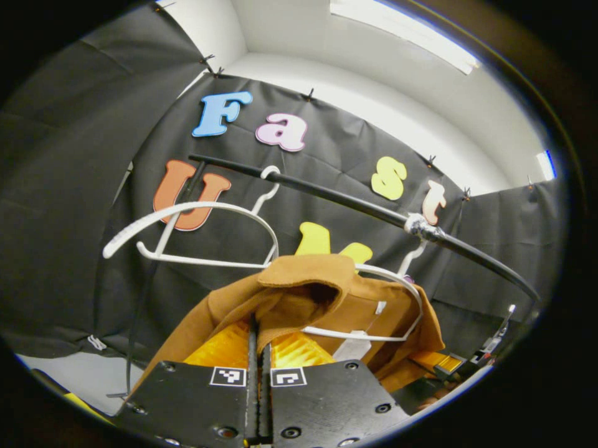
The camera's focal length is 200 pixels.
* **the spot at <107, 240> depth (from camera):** 59 cm
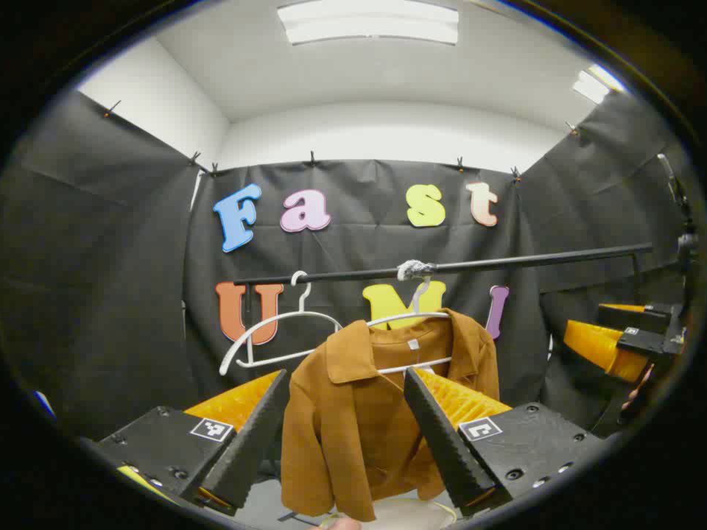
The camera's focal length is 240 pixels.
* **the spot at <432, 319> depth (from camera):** 36 cm
